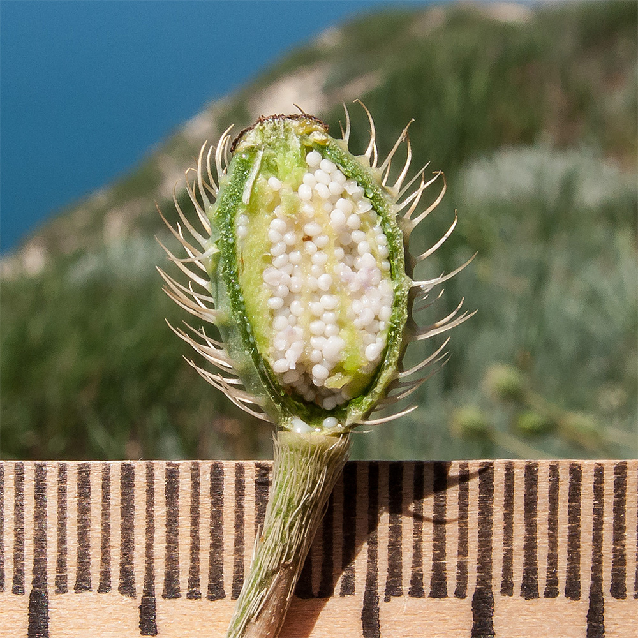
The width of the cluster of white seed is 5 mm.
The physical length of the cluster of white seed comes to roughly 11 mm.
